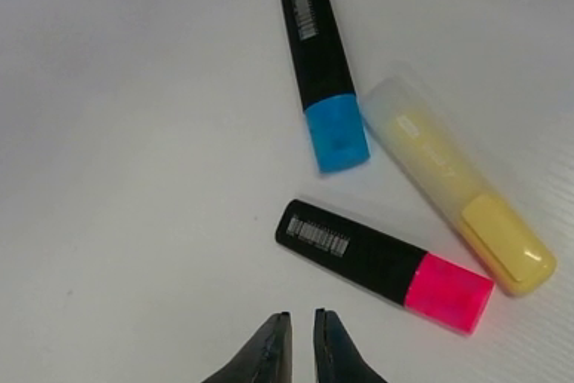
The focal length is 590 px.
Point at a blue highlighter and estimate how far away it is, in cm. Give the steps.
Location: (325, 85)
Edges: (296, 78), (348, 64)
Span in pixels = √((348 − 296)² + (78 − 64)²) = 54 px
True span ≈ 2.7 cm
Distance = focal length × true span ÷ span in pixels = 590 × 2.7 ÷ 54 = 29.5 cm
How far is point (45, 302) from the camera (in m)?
0.346
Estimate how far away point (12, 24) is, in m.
0.378
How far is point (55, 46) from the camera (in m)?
0.363
